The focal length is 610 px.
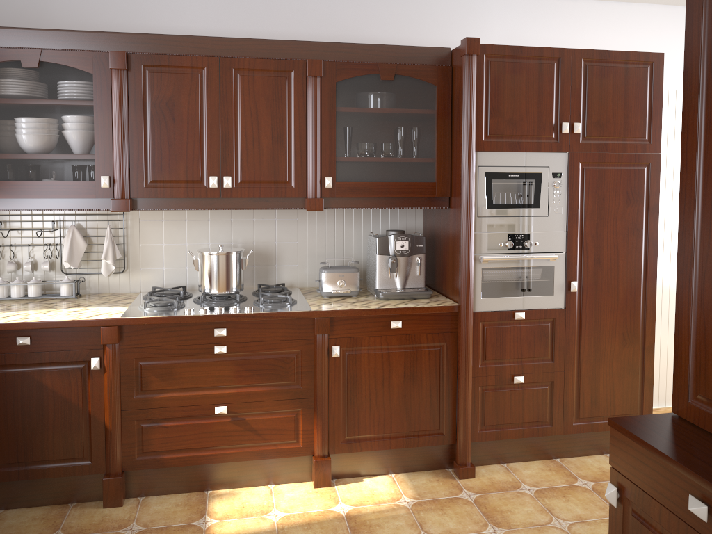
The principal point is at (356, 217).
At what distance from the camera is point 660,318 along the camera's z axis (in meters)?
3.79

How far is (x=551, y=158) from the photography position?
2965 millimetres

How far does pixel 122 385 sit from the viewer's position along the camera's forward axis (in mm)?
2631

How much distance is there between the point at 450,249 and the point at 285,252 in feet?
2.95

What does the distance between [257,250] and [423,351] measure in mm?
1037

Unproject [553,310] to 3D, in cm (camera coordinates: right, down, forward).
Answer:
(97, 45, 300)

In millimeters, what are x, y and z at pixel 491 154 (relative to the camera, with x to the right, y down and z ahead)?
(639, -298, 2904)

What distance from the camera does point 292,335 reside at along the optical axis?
2.76 meters

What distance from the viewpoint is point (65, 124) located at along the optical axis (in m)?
2.64

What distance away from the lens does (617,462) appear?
4.99 feet

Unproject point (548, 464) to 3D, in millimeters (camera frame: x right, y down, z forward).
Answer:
(947, 1212, 3017)

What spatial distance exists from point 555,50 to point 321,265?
5.29ft

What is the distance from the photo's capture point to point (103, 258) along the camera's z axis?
3.04m

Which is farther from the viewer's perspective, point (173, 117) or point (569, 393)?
point (569, 393)

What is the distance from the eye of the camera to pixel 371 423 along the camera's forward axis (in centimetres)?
286

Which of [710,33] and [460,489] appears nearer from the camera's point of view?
[710,33]

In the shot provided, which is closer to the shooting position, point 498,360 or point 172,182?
point 172,182

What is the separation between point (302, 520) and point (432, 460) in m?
0.74

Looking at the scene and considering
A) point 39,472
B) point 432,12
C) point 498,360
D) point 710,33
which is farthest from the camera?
point 432,12

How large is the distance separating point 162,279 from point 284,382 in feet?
2.99

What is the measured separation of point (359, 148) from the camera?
2894 mm

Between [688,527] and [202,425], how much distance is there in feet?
6.54

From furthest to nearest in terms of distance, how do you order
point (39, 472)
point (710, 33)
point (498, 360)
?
point (498, 360), point (39, 472), point (710, 33)
